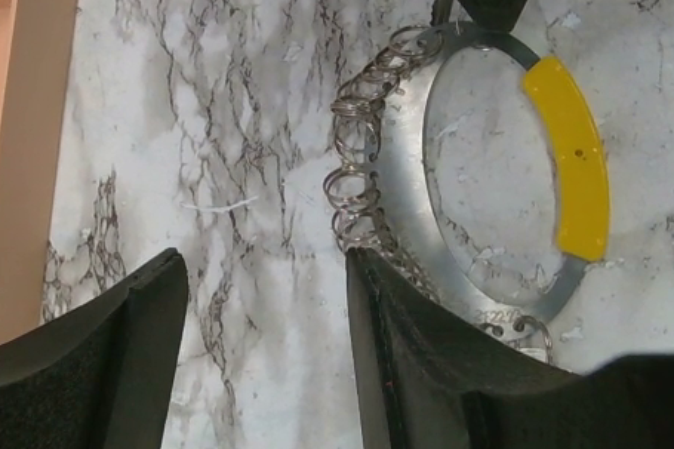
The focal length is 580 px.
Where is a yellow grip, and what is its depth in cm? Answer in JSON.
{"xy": [557, 98], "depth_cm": 23.0}
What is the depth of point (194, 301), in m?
0.284
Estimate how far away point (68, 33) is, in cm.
33.4
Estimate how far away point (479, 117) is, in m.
0.246
